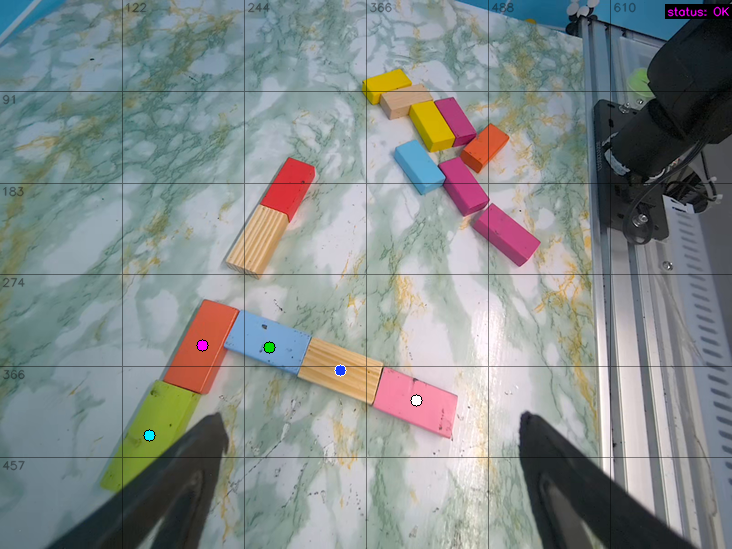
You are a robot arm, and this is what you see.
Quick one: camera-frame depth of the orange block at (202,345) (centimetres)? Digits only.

23

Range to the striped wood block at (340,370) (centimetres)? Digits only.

23

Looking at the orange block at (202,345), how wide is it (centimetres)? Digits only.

3

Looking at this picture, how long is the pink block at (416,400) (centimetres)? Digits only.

6

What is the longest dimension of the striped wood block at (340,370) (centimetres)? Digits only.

6

